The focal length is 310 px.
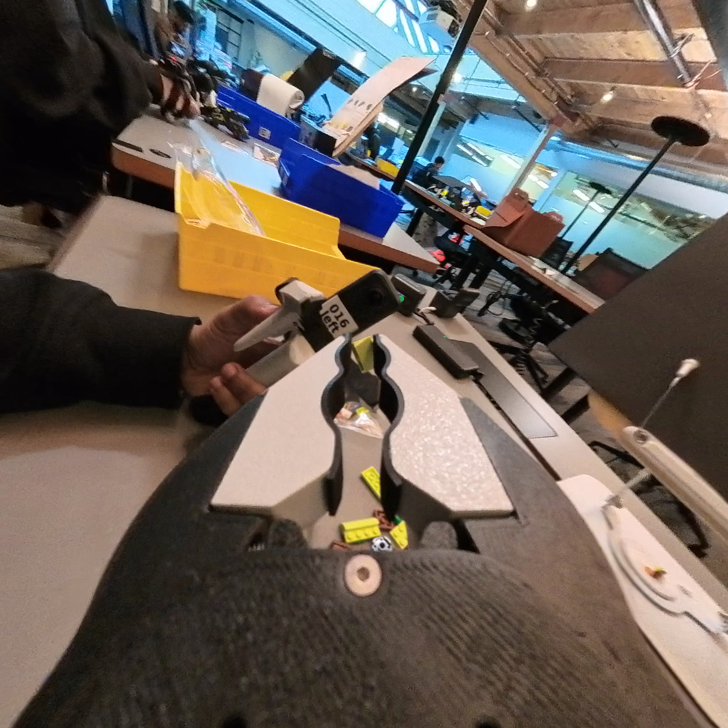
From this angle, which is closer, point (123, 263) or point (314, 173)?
point (123, 263)

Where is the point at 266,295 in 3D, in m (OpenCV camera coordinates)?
(-0.143, -0.100, 0.447)

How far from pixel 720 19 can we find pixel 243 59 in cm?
550.7

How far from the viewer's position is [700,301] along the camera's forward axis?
31.4 centimetres

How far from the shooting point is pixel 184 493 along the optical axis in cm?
6.6

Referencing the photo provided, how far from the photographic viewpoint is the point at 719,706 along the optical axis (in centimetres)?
26.5

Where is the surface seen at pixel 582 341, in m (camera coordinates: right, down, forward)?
(0.261, -0.027, 0.364)

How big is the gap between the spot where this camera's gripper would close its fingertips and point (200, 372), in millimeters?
176

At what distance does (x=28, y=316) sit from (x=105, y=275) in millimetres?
193

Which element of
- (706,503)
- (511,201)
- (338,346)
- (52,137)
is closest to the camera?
(338,346)

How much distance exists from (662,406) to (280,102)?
2382mm

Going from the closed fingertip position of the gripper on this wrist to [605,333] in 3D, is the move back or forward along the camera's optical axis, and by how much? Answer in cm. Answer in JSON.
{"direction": "forward", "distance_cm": 20.1}

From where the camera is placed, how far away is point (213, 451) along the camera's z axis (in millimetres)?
76

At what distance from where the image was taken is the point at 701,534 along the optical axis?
1569mm

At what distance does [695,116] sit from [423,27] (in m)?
4.205

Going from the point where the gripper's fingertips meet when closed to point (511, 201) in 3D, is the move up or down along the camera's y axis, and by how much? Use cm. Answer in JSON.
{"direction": "up", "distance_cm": 108.3}

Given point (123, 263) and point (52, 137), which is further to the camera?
point (52, 137)

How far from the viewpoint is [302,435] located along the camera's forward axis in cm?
8.0

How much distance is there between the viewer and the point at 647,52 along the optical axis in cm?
412.0

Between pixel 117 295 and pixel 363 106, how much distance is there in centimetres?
118.7

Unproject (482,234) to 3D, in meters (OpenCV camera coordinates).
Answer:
(0.820, -0.899, 2.121)

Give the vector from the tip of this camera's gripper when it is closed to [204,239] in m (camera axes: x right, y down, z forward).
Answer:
(-0.187, -0.132, 0.207)

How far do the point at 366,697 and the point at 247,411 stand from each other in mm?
67

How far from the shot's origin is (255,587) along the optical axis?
1.90 inches

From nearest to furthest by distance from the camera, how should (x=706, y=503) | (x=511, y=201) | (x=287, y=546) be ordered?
(x=287, y=546) → (x=706, y=503) → (x=511, y=201)

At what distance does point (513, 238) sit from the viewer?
207.8cm

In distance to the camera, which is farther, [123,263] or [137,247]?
[137,247]
